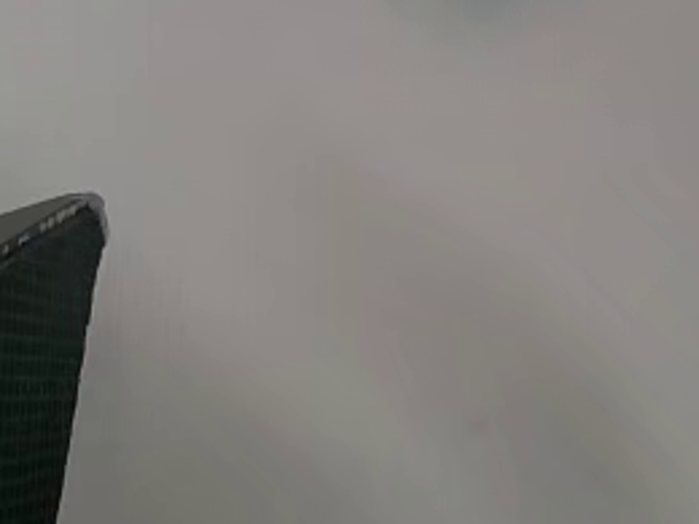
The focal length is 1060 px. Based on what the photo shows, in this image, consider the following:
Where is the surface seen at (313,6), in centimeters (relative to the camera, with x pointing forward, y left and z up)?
(18.6, 0.6, 4.5)

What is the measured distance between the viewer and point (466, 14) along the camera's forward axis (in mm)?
190

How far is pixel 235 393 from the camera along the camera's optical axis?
0.472ft

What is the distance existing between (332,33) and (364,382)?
6.6cm

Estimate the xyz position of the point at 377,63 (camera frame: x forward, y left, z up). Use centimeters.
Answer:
(18.1, -0.5, 3.4)

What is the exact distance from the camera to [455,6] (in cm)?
19.0

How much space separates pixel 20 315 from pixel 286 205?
3.32 inches

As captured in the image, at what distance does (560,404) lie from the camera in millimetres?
153

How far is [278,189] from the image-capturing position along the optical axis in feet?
0.54

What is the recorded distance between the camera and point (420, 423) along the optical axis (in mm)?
148

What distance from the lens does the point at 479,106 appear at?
0.587ft

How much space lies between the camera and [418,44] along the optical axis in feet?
0.60

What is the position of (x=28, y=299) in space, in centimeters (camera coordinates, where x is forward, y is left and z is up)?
(8.4, 2.5, -0.3)

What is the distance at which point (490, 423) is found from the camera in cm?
15.0

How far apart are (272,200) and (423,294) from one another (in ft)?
0.09
